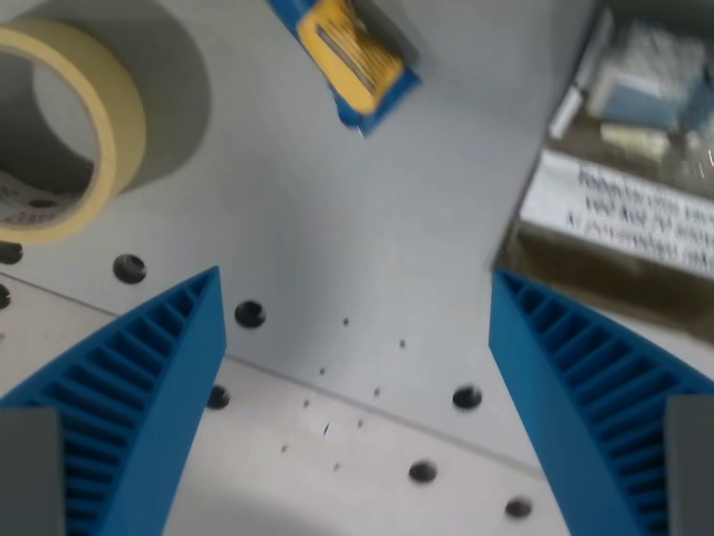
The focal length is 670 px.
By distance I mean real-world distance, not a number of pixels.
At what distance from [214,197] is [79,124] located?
0.245 feet

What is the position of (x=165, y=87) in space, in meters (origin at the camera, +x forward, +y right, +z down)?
(0.336, -0.096, -0.093)

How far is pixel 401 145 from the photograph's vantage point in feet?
1.143

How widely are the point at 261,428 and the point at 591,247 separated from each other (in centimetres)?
22.3

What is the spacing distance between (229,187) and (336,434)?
16.9 centimetres

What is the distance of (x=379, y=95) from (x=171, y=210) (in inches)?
5.15

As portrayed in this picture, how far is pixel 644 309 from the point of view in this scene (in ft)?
1.249

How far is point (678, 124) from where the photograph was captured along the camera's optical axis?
324 mm

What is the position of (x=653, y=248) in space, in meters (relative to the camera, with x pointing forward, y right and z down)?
(0.366, 0.158, -0.014)

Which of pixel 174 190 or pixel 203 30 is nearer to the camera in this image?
pixel 203 30

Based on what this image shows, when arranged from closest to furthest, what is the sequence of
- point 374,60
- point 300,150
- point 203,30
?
point 374,60, point 203,30, point 300,150

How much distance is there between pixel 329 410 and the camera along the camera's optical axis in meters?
0.414

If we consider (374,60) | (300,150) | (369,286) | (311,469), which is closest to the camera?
(374,60)

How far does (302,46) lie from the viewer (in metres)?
0.309

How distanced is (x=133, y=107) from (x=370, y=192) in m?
0.125

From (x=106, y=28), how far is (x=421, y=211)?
17.9 centimetres

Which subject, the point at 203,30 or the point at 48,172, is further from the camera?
the point at 48,172

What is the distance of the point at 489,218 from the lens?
36.5 centimetres

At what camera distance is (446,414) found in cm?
41.6

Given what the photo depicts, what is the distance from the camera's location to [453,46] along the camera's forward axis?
12.96 inches

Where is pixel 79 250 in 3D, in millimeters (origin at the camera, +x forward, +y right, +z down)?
(372, -154, -13)

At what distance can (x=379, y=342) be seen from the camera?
0.395 meters

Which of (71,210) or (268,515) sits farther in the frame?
(268,515)
